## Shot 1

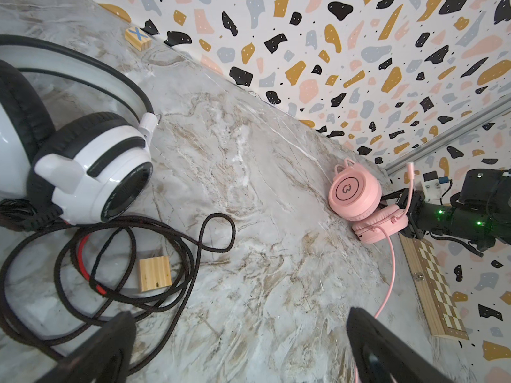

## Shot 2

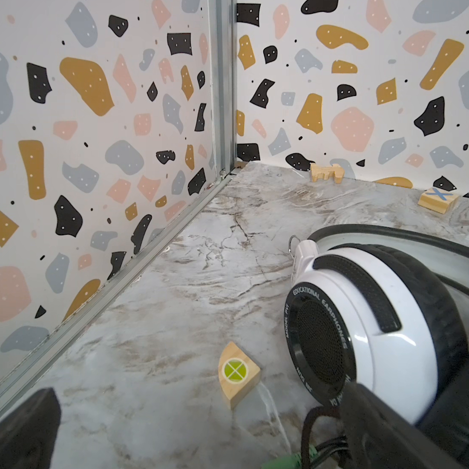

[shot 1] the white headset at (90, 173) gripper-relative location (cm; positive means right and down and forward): (-11, -3, +9)
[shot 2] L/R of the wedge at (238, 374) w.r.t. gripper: right
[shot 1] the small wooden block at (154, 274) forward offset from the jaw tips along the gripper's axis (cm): 11
